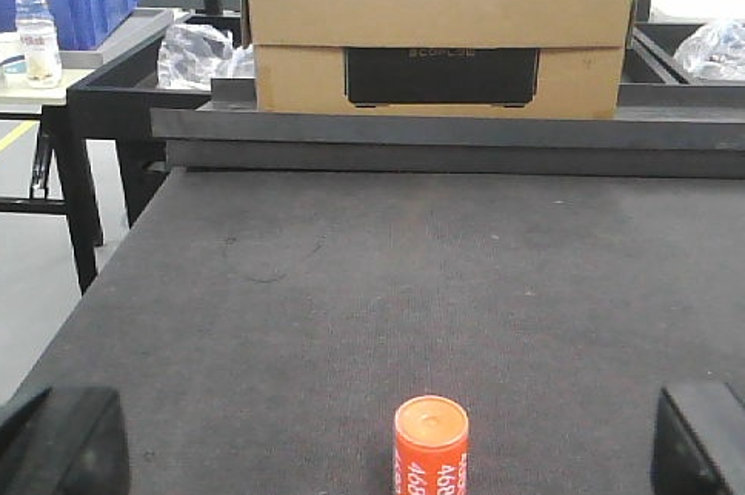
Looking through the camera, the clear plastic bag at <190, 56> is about 144 centimetres away.
